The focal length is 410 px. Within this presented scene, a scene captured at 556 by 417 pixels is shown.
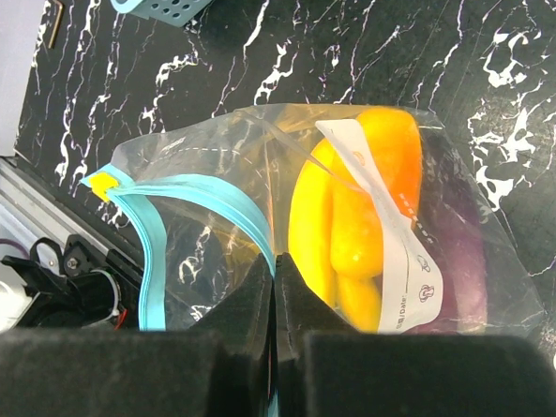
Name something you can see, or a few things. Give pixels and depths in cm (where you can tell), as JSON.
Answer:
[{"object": "purple eggplant", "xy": [456, 250], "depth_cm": 32.0}, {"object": "blue-teal zipper", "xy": [203, 199]}]

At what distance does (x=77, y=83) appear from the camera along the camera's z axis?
535 millimetres

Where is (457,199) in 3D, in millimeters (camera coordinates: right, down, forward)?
(143, -8, 322)

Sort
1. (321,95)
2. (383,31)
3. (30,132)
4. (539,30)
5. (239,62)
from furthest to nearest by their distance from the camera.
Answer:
(30,132)
(239,62)
(321,95)
(383,31)
(539,30)

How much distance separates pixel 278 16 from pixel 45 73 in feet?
1.221

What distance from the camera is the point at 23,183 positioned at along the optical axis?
61.4 centimetres

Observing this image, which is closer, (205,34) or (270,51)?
(270,51)

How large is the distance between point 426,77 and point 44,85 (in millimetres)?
514

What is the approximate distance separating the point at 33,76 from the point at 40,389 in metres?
0.673

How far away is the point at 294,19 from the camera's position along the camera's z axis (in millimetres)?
380

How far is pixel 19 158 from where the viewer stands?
2.016 ft

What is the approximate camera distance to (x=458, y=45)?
315mm

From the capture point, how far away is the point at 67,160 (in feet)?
1.827

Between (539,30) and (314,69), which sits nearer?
(539,30)

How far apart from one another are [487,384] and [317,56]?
37.4 centimetres

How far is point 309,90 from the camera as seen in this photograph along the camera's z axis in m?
0.378

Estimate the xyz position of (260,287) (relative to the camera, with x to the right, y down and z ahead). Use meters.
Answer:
(-0.005, 0.021, 0.107)

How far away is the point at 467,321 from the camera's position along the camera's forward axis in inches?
12.38
